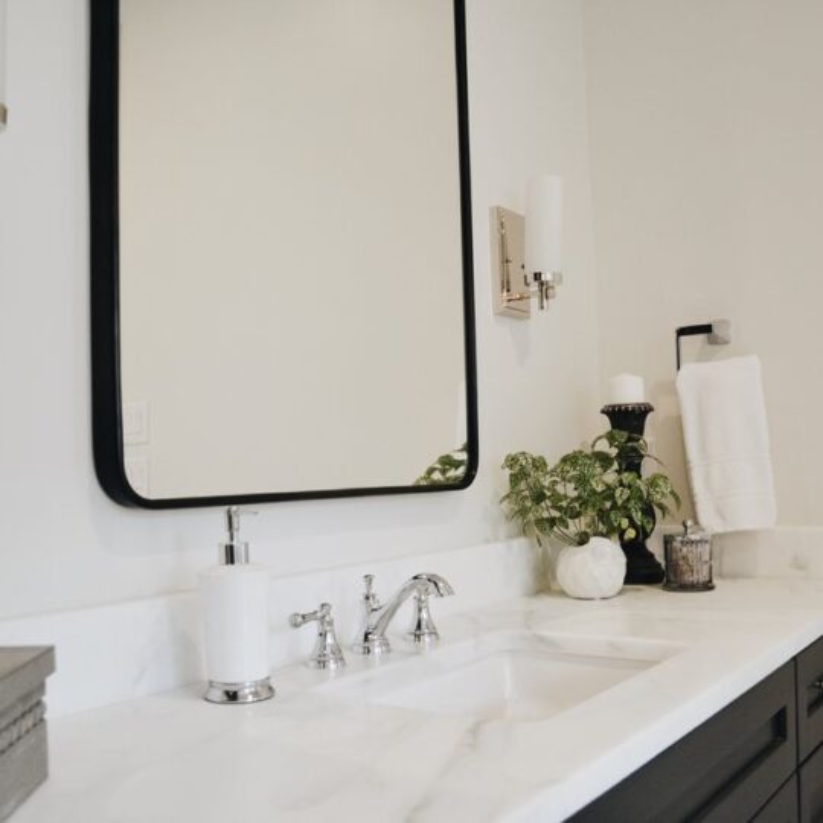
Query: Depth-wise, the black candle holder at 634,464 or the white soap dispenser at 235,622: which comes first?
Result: the white soap dispenser
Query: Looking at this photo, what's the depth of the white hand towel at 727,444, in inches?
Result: 89.0in
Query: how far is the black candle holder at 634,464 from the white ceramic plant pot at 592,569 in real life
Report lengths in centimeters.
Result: 22.6cm
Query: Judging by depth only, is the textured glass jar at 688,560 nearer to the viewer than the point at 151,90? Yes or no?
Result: no
